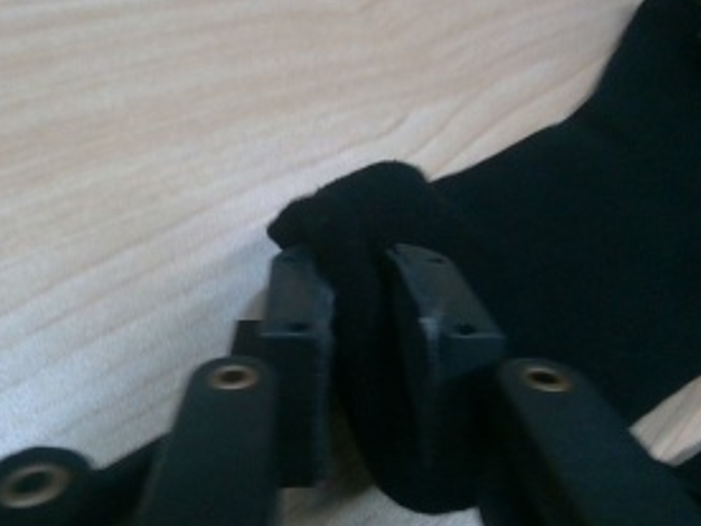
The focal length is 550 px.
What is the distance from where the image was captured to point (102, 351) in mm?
110

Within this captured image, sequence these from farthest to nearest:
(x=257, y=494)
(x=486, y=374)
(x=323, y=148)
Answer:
(x=323, y=148), (x=486, y=374), (x=257, y=494)

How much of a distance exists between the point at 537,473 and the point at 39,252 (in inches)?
4.27

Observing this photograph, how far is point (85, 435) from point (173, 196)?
0.061 meters

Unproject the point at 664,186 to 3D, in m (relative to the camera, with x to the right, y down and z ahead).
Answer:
(0.098, -0.024, 0.182)

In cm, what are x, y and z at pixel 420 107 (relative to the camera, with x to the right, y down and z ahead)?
(2.2, -4.9, 17.8)

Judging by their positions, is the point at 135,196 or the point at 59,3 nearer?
the point at 135,196

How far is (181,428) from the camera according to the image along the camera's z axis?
62 mm

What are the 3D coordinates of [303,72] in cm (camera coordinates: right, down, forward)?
(-1.5, -5.9, 17.2)

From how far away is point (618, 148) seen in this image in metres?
0.186

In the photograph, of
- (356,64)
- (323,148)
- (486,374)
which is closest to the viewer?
(486,374)

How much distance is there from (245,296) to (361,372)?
0.044 metres

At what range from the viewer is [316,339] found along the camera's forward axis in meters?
0.077

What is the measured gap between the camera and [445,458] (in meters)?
0.080

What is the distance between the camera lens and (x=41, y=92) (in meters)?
0.141

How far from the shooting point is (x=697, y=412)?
0.132 metres

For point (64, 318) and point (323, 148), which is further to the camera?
point (323, 148)

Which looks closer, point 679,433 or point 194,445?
point 194,445

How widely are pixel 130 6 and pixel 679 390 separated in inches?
7.30

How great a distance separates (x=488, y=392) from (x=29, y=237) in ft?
0.338

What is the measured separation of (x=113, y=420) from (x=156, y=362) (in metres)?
0.014

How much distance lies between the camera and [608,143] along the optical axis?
0.611ft

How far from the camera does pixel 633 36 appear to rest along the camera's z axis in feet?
0.750
